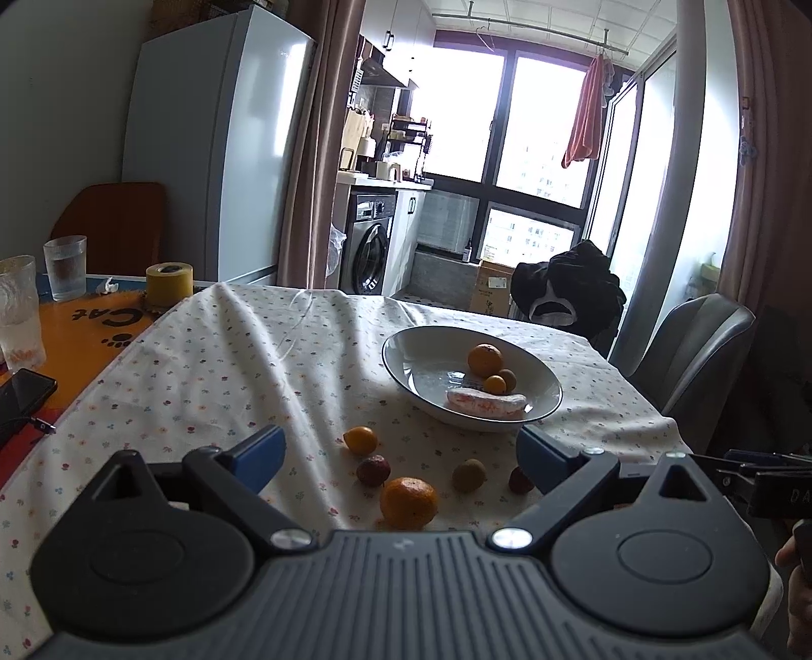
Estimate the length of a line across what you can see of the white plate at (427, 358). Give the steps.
Actual span ≈ 19.9 cm
Edge pixels: (382, 353), (558, 405)
Span in the image = √((558 - 382)² + (405 - 353)²) = 184 px
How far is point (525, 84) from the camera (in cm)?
237.2
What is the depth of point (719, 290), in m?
0.995
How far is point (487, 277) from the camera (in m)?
2.642
